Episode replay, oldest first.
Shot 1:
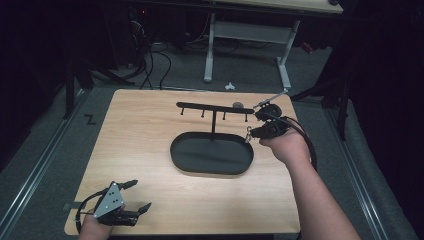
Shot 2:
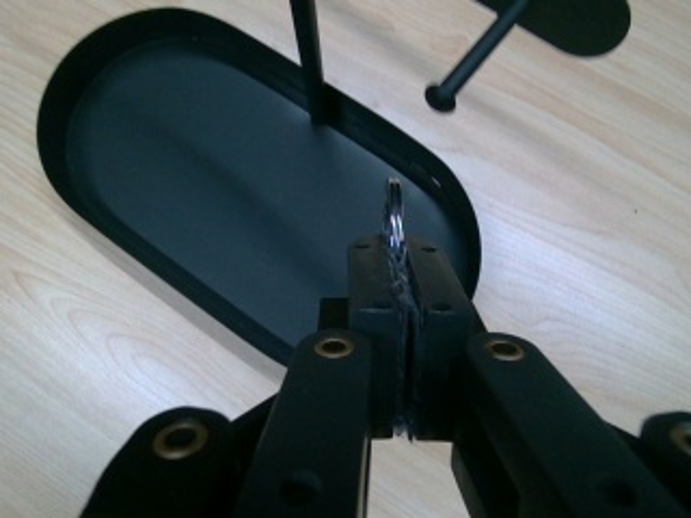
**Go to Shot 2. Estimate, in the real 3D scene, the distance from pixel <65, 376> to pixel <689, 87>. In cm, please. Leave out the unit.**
45.5

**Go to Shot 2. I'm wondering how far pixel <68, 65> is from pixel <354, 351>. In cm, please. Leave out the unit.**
32.8

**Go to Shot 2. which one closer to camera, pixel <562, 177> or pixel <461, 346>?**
pixel <461, 346>

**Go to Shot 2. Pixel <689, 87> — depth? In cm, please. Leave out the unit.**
31.8

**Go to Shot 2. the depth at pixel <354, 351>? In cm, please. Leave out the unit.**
7.4

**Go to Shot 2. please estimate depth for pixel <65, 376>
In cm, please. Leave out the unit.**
29.1

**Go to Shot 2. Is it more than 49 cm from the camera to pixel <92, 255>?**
Nope.

